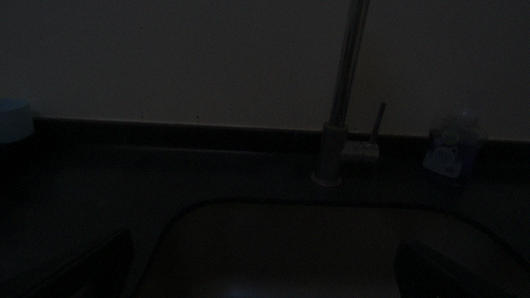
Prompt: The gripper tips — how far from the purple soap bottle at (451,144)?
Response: 44.7 centimetres.

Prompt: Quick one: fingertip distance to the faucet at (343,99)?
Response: 32.0 centimetres.

